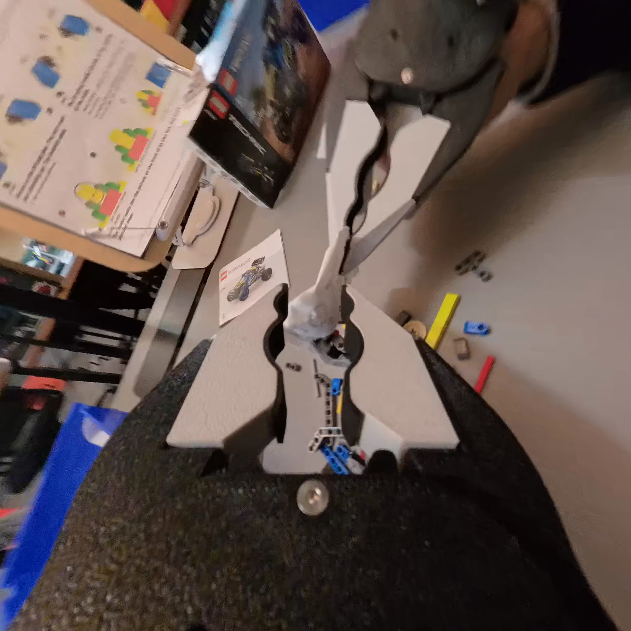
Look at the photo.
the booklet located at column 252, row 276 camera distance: 383 mm.
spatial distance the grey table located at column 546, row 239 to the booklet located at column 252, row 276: 321 mm.
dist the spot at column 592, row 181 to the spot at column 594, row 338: 114 mm.
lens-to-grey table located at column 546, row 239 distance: 192 mm.
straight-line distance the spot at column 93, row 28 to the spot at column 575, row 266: 598 mm.
